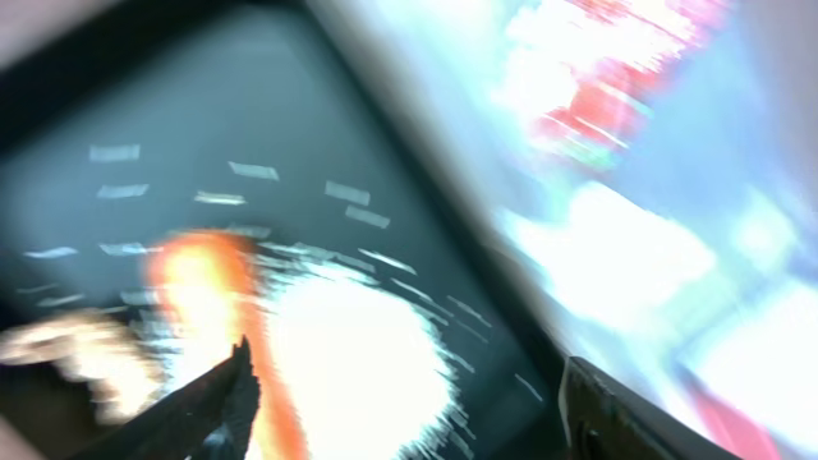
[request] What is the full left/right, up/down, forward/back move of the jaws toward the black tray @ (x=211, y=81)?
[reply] 3.5 inches to the left / 2.0 inches up / 4.9 inches forward
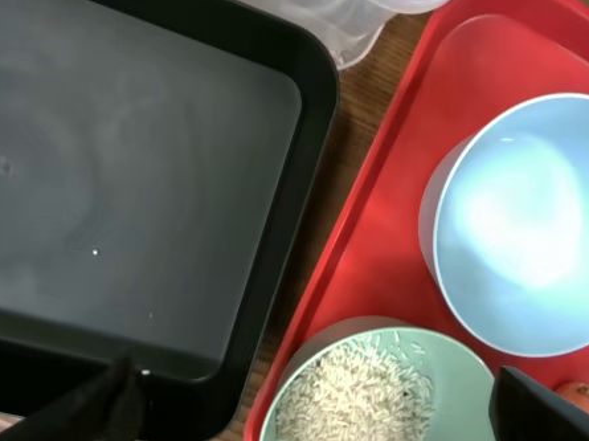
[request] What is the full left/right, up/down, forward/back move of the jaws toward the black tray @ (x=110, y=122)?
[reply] 3.8 inches to the left / 1.3 inches up / 5.3 inches forward
